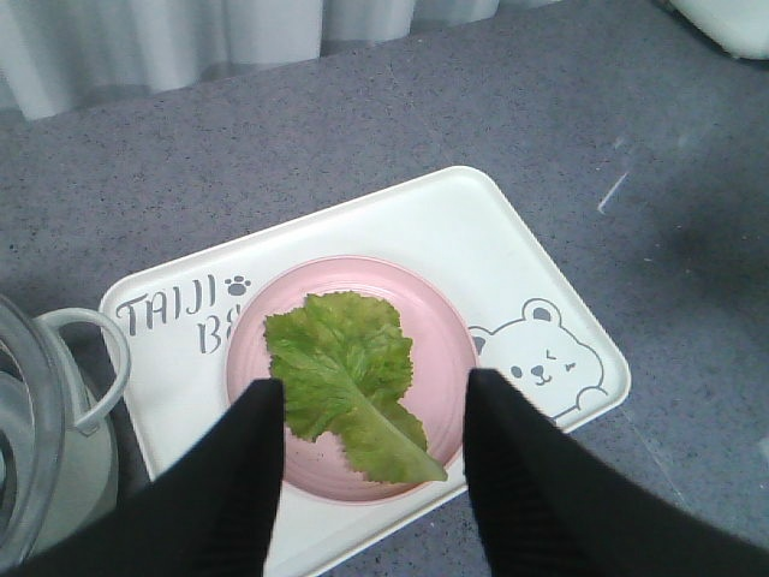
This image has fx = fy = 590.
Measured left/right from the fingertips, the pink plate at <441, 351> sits 0.064 metres to the right.
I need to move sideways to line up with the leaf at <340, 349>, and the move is 0.019 metres to the left.
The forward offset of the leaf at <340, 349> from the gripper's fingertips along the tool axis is 0.304 metres.
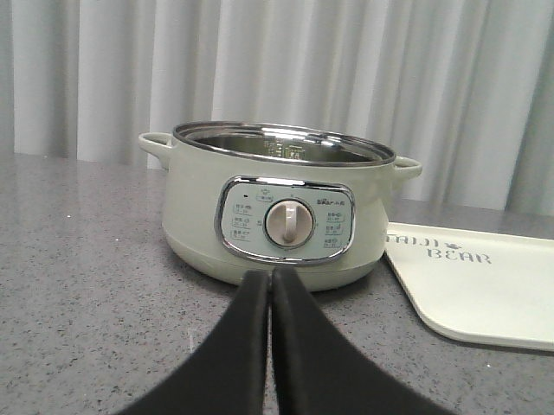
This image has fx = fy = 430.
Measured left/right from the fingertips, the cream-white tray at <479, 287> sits 0.230 metres to the right.
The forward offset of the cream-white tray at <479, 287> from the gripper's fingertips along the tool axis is 0.284 metres.
